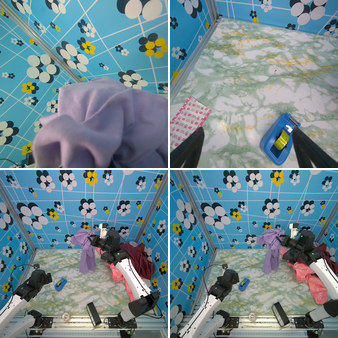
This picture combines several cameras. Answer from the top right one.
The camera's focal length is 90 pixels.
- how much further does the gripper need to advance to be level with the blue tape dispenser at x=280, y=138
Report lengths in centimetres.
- 7.7 centimetres forward.
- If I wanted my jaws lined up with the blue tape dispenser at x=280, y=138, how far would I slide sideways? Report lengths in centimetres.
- It comes to 8.1 centimetres right.
